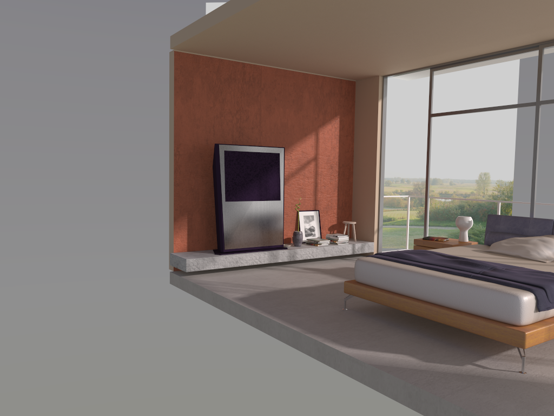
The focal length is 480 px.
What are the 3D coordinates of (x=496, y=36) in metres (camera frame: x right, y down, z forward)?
(2.68, -2.09, 5.85)

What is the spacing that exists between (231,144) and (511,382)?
476 centimetres

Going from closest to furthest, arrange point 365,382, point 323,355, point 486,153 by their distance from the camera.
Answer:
point 365,382 → point 323,355 → point 486,153

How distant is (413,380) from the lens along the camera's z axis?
3.38 metres

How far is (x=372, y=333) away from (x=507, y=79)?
933 inches

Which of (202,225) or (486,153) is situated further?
(486,153)

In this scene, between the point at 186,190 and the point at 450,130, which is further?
the point at 450,130

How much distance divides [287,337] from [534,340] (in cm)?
207

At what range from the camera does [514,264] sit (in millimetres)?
4848

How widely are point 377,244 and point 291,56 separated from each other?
3567 millimetres

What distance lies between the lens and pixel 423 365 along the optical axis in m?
3.64

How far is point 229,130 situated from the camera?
24.1 feet

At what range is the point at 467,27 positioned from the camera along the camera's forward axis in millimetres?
5535

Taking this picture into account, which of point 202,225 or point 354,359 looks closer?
point 354,359

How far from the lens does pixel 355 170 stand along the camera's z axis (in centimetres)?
879

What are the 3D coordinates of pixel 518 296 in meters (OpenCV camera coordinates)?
(1.83, 0.67, 3.63)

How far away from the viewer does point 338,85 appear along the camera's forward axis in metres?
8.51

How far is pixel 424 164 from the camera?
24.8 meters

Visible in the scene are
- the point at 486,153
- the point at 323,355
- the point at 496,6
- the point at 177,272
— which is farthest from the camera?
the point at 486,153

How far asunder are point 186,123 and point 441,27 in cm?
360

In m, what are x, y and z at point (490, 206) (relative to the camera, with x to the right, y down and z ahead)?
(10.94, -0.10, 24.60)

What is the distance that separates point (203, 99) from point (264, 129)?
3.70 ft

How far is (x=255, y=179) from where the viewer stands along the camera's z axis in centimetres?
716
